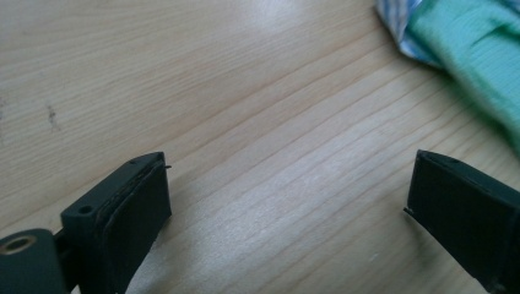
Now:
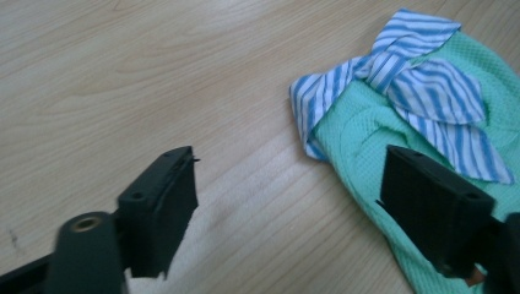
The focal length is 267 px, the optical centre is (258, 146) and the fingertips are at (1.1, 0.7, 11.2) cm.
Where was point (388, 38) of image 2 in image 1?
out of view
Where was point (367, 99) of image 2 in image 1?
[474, 1]
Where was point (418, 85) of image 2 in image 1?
out of view
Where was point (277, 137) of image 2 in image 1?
[356, 43]
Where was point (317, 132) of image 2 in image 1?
[414, 25]
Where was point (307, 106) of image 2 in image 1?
out of view
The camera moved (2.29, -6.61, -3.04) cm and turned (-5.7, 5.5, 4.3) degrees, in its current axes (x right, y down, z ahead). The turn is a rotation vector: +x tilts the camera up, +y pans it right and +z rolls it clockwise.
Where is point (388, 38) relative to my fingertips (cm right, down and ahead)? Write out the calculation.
Match in image 1: out of view, so can't triangulate
Estimated depth ≈ 17.8 cm
Right of the camera = (x - centre x) · depth / focal length = (388 - 258) · 17.8 / 267 = 8.7 cm
Down from the camera = (y - centre y) · depth / focal length = (38 - 146) · 17.8 / 267 = -7.2 cm
From the fingertips = (right, down, depth) - fingertips = (8.7, -7.2, 17.8) - (1.1, 0.7, 11.2) = (7.6, -7.9, 6.6) cm
Would closing now pinch that exact spot? no
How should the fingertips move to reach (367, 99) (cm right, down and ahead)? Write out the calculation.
Match in image 1: (474, 1)
Lens distortion: small
Corrected for the turn = (474, 1) rotated by (5.7, -5.5, -4.3) degrees = (434, -39)
Parallax in y = -39 - 99 = -138 px
Pixels from centre = -39 - 146 = -185 px
Depth = (focal length · move down - pixels from centre · move ahead) / parallax = (267 · (-6.61) - (-185) · (-3.04)) / (-138) = (-1764.87 - 562.4) / (-138) = -2327.27 / (-138) = 16.9 cm
Right of the camera = (x - centre x) · depth / focal length = (367 - 258) · 16.9 / 267 = 6.9 cm
Down from the camera = (y - centre y) · depth / focal length = (99 - 146) · 16.9 / 267 = -3.0 cm
From the fingertips = (right, down, depth) - fingertips = (6.9, -3.0, 16.9) - (1.1, 0.7, 11.2) = (5.8, -3.7, 5.7) cm
Would closing now pinch that exact spot? no
